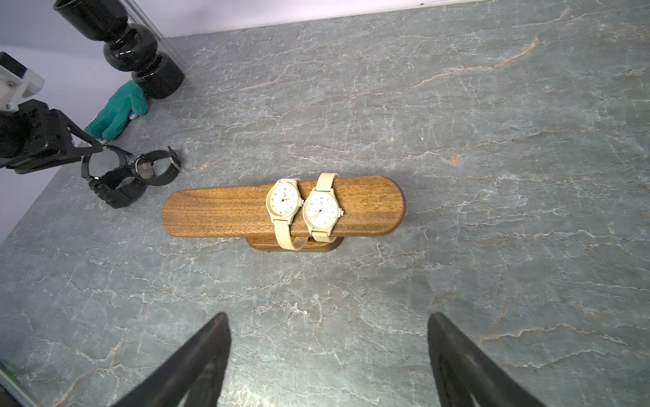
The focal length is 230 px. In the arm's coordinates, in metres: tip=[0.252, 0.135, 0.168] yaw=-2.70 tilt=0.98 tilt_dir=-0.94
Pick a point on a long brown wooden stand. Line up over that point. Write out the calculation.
Long brown wooden stand: at (206, 212)
Where the gripper would land: (368, 329)
Gap right in the image: about -0.148 m
Gap up in the image: about 0.096 m
Image right, in the arm's axes = (cos(yaw), sin(yaw)) = (cos(-2.70), sin(-2.70)) = (-0.904, -0.427)
Image up, in the arm's axes = (-sin(yaw), cos(yaw)) = (0.427, -0.904)
Move = gap right * image right + gap up * image up = -0.148 * (-0.904, -0.427) + 0.096 * (0.427, -0.904) = (0.175, -0.024) m
Target = tip + move = (0.252, 0.135) + (0.175, -0.024) = (0.427, 0.111) m
Length of the move = sqrt(0.175^2 + (-0.024)^2) = 0.177 m
Lined up before the move (within 0.02 m)? 0.177 >= 0.02, so no
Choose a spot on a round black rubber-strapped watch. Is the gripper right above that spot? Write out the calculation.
Round black rubber-strapped watch: at (145, 175)
Where the gripper would land: (368, 329)
Gap right in the image: about -0.359 m
Gap up in the image: about 0.212 m
Image right, in the arm's axes = (cos(yaw), sin(yaw)) = (cos(-2.70), sin(-2.70)) = (-0.904, -0.427)
Image up, in the arm's axes = (-sin(yaw), cos(yaw)) = (0.427, -0.904)
Move = gap right * image right + gap up * image up = -0.359 * (-0.904, -0.427) + 0.212 * (0.427, -0.904) = (0.415, -0.038) m
Target = tip + move = (0.252, 0.135) + (0.415, -0.038) = (0.667, 0.097) m
Length of the move = sqrt(0.415^2 + (-0.038)^2) = 0.417 m
Lined up (within 0.02 m)? 0.417 >= 0.02, so no
